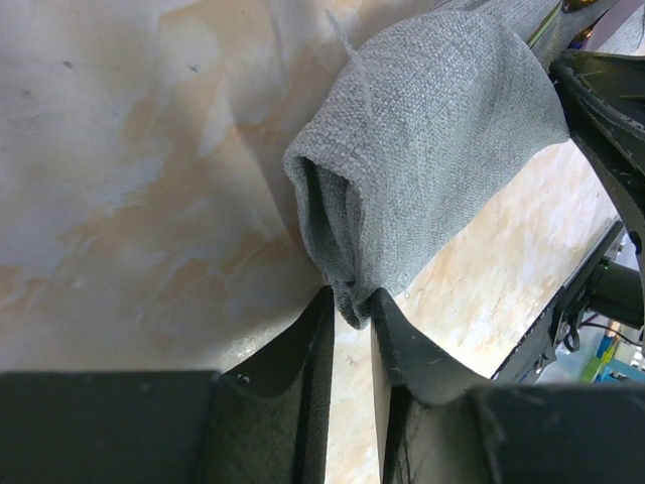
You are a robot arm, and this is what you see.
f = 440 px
If you stretched a string from pixel x=536, y=303 straight to pixel x=573, y=287, how long would it be? (in m) About 0.099 m apart.
Pixel x=131, y=400 — depth? (in m) 0.033 m or so.
Who's closer to the camera, pixel x=192, y=117 or pixel x=573, y=287? I'd say pixel x=192, y=117.
How far does the camera sit from pixel x=495, y=311? (in m) Close to 0.300 m.
Any idea how far pixel x=152, y=325 is from pixel x=244, y=336? (in m) roughly 0.031 m
Say which is more distant from the camera: pixel x=152, y=325 or pixel x=536, y=303. Looks like pixel x=536, y=303.
Depth to pixel x=244, y=336, please. (in m) 0.131 m.
